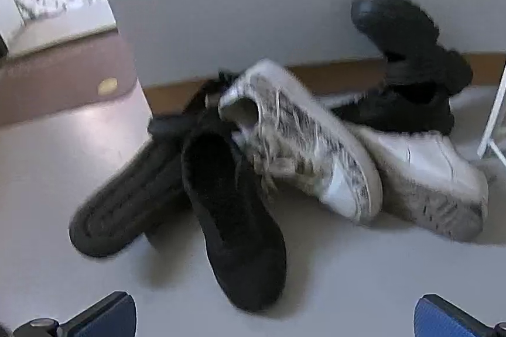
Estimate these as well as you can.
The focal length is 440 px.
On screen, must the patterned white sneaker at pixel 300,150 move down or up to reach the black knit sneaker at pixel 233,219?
down
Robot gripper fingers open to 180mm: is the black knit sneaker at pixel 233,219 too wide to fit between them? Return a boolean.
false
